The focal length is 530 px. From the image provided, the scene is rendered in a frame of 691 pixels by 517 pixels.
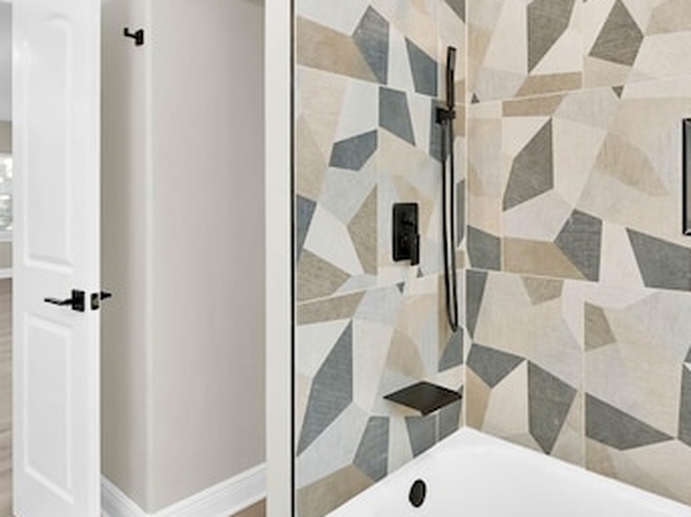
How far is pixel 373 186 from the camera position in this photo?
1.68 meters

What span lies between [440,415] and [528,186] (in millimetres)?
904

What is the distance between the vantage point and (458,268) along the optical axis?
1988mm

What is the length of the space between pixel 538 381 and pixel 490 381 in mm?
208

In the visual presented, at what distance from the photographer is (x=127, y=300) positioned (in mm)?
2238

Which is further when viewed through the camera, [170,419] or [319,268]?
[170,419]

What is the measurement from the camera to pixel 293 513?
160 cm

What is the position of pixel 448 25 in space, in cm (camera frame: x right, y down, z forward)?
(39, -87, 183)

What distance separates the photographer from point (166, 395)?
2.25m

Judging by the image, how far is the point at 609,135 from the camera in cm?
153

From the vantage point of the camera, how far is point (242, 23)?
225cm

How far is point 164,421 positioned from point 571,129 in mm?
1885

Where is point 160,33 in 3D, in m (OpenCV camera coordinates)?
(-0.69, -0.87, 2.02)

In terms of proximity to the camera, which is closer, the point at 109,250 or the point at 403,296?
the point at 403,296

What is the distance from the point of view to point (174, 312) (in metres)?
2.21

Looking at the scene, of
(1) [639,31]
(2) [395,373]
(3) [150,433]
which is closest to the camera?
(1) [639,31]

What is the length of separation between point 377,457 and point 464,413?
48cm

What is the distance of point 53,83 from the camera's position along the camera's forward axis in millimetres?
2088

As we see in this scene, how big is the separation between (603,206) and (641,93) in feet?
1.20

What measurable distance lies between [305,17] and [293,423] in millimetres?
1149

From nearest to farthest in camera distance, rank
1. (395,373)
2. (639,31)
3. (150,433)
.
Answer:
(639,31) < (395,373) < (150,433)

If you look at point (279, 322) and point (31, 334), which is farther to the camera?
point (31, 334)

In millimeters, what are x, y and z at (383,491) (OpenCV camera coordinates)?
(129, 679, 1650)
